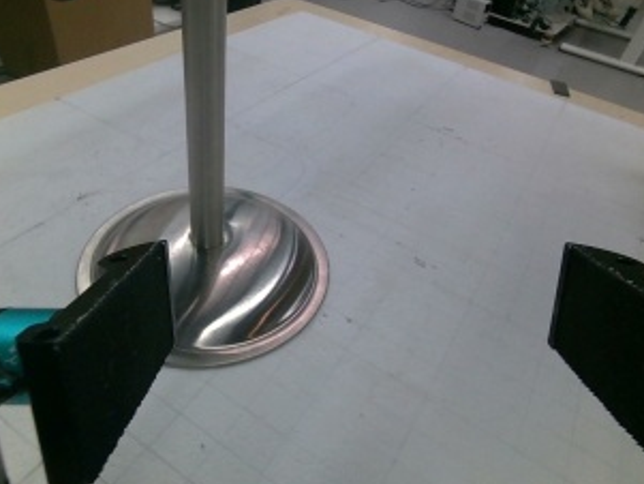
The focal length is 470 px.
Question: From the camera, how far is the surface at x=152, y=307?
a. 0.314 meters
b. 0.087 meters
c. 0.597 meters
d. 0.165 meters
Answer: b

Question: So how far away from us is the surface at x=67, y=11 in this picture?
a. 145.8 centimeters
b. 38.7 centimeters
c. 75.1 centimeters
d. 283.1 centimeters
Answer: a

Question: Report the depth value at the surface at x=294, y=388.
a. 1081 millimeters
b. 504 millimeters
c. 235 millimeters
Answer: c

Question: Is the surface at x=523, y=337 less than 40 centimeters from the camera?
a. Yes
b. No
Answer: a

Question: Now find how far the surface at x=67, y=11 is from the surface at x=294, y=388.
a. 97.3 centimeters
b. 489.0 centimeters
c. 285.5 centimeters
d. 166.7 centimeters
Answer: d

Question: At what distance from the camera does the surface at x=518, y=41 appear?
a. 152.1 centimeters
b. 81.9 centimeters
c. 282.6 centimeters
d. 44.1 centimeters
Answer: c

